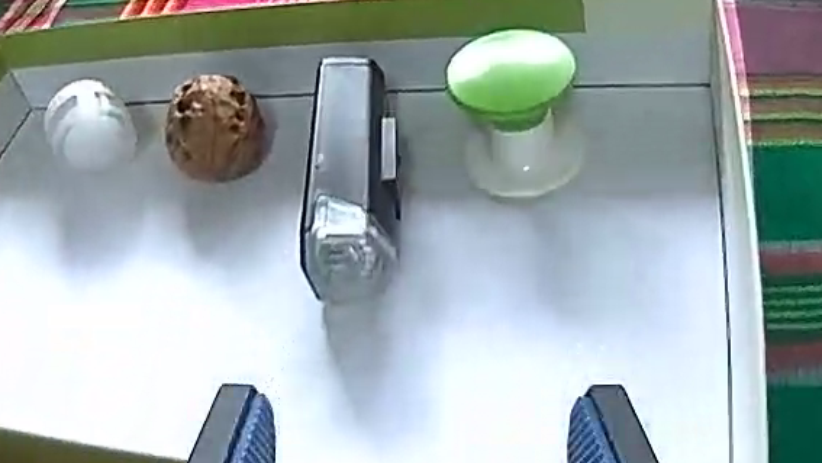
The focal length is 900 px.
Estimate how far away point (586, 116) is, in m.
0.249
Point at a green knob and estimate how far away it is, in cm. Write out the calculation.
Location: (503, 82)
Edge pixels: (447, 79), (573, 79)
Size in the image = 573 − 447 = 126 px
Actual size ≈ 3.1 cm
Depth = focal length × actual size / size in the image = 900 × 3.1 / 126 = 22.1 cm
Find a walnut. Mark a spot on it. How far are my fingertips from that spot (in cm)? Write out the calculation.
Where the fingertips would meet: pixel (418, 435), depth ≈ 12.9 cm
Walnut: pixel (213, 134), depth ≈ 24.5 cm
Forward = object depth − fingertip depth = 24.5 − 12.9 = 11.6 cm
Right of the fingertips ≈ -5.6 cm
Down from the fingertips ≈ -5.2 cm
Distance = √(forward² + right² + down²) = √(11.6² + (-5.6)² + (-5.2)²) = 13.9 cm
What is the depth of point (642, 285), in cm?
20.5
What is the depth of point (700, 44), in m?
0.239
